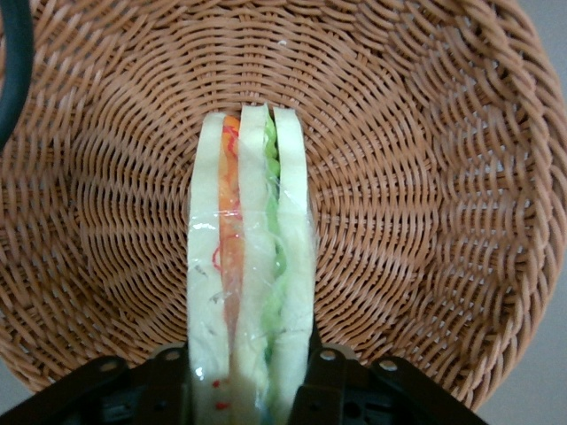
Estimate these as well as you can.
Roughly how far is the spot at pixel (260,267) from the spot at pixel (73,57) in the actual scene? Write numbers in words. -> Fifteen centimetres
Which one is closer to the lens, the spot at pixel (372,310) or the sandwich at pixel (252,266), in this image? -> The sandwich at pixel (252,266)
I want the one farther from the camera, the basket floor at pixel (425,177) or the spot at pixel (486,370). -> The basket floor at pixel (425,177)
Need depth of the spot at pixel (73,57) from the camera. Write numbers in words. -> Eighteen centimetres
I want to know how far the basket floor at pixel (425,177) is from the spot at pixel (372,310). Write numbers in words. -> Eight centimetres
